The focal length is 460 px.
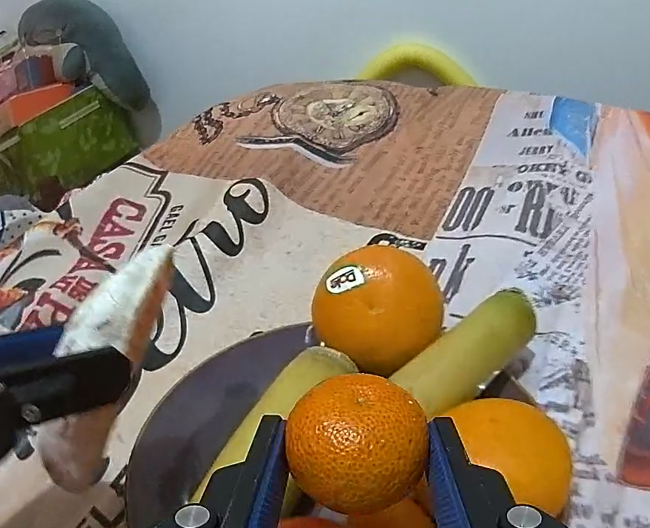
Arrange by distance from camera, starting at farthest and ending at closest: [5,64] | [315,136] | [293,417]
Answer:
[5,64], [315,136], [293,417]

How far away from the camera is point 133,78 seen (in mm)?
1343

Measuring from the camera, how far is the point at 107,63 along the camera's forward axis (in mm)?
1278

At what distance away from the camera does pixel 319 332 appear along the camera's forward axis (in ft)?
0.752

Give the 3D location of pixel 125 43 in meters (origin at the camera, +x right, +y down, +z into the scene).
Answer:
(-0.684, -0.771, 1.342)

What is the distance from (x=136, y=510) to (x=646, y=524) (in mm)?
220

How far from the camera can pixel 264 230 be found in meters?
0.358

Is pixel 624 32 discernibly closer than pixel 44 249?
No

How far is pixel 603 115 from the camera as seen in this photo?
1.231 feet

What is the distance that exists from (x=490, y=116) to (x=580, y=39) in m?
0.781

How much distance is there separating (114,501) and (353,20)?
3.976ft

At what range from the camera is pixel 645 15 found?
79.7 cm

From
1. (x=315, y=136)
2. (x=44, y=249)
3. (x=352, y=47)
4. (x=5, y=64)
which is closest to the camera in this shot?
(x=44, y=249)

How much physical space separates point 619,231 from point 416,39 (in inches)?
38.87

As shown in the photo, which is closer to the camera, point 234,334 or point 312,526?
point 312,526

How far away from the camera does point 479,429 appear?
15.3cm

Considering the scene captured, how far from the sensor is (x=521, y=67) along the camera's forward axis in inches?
40.31

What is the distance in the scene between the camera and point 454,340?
0.677 ft

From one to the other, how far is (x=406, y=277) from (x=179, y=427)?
13.3cm

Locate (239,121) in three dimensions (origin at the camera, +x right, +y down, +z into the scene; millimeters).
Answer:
(-91, -150, 463)

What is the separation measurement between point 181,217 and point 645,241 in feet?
1.207

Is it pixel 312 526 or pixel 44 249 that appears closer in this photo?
pixel 312 526

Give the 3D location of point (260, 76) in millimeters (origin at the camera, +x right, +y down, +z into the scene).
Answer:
(-197, -565, 1293)
